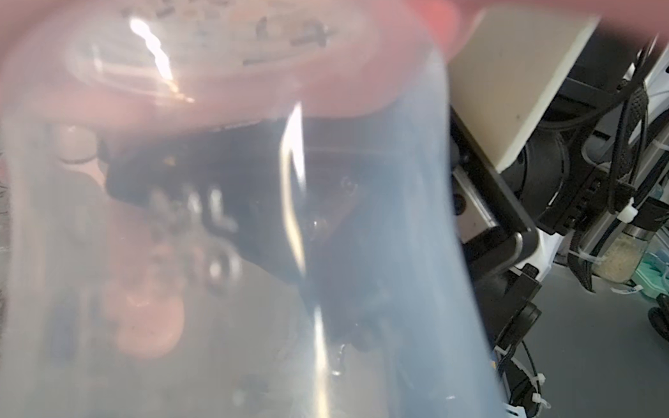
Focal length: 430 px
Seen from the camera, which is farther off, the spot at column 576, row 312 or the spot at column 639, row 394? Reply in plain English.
Checking the spot at column 576, row 312 against the spot at column 639, row 394, the farther from the camera turns out to be the spot at column 576, row 312.
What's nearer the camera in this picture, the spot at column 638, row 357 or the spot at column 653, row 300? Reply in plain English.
Between the spot at column 638, row 357 and the spot at column 653, row 300, the one more in the foreground is the spot at column 638, row 357.
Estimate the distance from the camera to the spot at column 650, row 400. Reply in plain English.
The distance between the lens and the spot at column 650, row 400 is 59.7 cm.
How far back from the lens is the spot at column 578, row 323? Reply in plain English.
The z-distance from the camera to the spot at column 578, row 323 is 68.9 cm.
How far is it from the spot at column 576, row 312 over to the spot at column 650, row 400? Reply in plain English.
The vector from the spot at column 576, row 312 to the spot at column 650, row 400 has a length of 14.1 cm.
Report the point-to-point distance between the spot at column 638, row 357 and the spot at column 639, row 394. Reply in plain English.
Taking depth into account, the spot at column 638, row 357 and the spot at column 639, row 394 are 8.0 cm apart.
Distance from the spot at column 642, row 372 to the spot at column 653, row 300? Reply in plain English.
The segment joining the spot at column 653, row 300 and the spot at column 642, row 372 has a length of 23.0 cm.
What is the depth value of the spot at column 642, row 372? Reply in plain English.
Along the camera's viewing axis, the spot at column 642, row 372 is 64.1 cm out.
